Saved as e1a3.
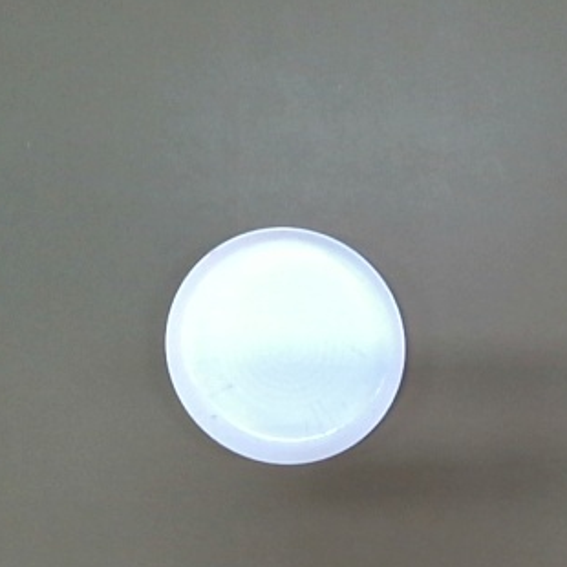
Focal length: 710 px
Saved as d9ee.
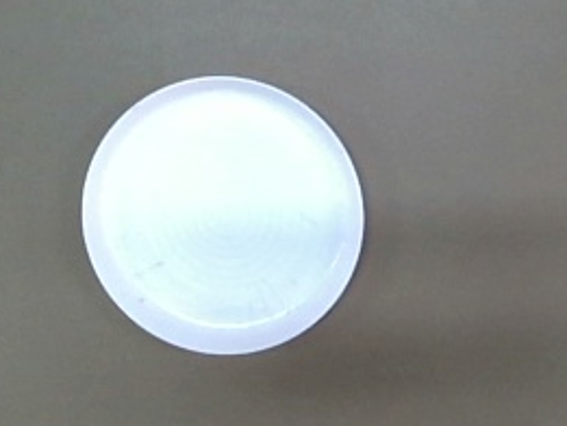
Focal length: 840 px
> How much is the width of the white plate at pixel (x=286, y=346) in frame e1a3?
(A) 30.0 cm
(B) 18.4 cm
B
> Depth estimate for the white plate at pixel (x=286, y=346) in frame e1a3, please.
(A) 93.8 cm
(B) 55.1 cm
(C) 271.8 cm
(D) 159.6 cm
B
